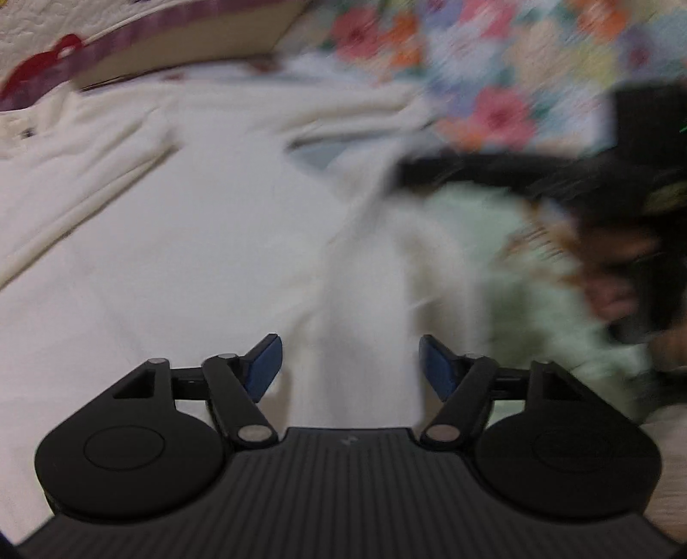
> From the spot at (300, 54), how far is the spot at (91, 165) (inches)? Leave out the unit.
22.8
> What margin of depth does the spot at (384, 36) have over the spot at (91, 165) (inches)? Leave out the unit.
17.1
> depth of the spot at (309, 115)
Report lengths in inches. Leave out the unit.
18.4
